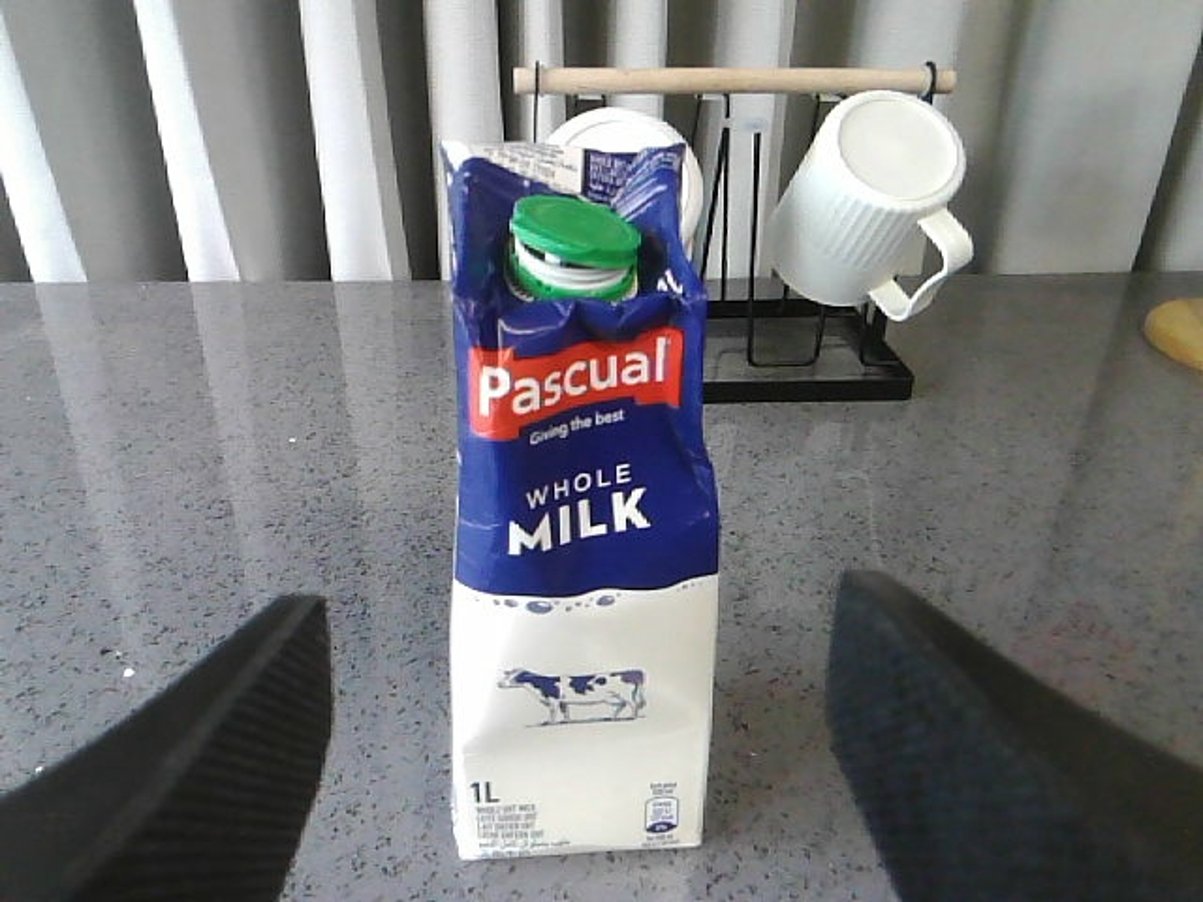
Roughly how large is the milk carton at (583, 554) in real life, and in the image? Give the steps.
True span ≈ 20.4 cm
Edge pixels: (579, 150), (587, 849)
Apparent span = sqrt((587 - 579)^2 + (849 - 150)^2) = 699 px
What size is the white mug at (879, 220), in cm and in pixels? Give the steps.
True span ≈ 11.5 cm
Edge pixels: (833, 305), (938, 114)
Apparent span = sqrt((938 - 833)^2 + (305 - 114)^2) = 218 px
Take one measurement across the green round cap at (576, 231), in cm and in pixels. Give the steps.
True span ≈ 2.9 cm
Edge pixels: (513, 212), (636, 249)
Apparent span = sqrt((636 - 513)^2 + (249 - 212)^2) = 128 px
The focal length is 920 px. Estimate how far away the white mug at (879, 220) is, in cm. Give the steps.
Depth = focal length * true span / apparent span = 920 * 11.5 / 218 = 48.5 cm
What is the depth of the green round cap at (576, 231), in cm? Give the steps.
Depth = focal length * true span / apparent span = 920 * 2.9 / 128 = 20.8 cm
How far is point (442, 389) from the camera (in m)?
0.555
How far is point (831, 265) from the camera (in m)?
0.509
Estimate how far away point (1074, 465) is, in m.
0.496
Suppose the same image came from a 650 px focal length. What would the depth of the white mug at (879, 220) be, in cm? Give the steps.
Depth = focal length * true span / apparent span = 650 * 11.5 / 218 = 34.3 cm
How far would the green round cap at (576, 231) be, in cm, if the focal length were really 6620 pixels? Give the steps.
Depth = focal length * true span / apparent span = 6620 * 2.9 / 128 = 150.0 cm
